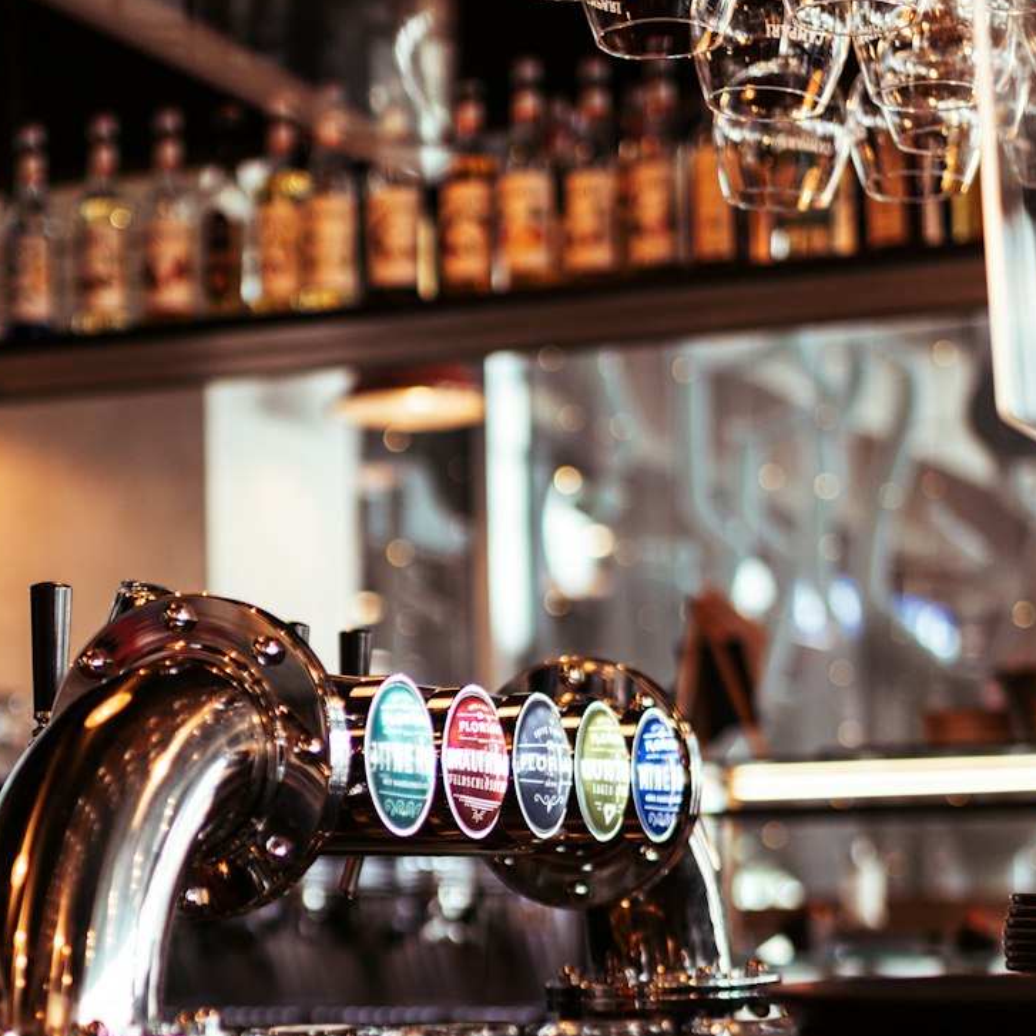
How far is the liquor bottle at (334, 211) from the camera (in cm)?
344.5
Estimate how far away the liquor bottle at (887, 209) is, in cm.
315.8
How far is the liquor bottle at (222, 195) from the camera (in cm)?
360.9
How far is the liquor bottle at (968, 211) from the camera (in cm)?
305.9
